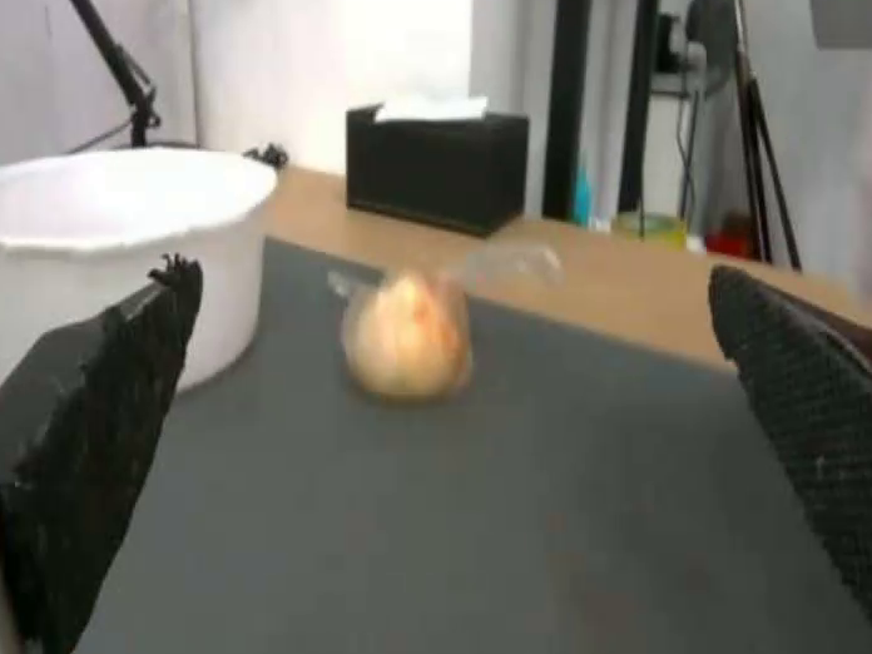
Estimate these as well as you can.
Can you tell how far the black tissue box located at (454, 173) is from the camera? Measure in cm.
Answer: 71.9 centimeters.
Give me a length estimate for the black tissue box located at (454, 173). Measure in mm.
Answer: 229 millimeters.
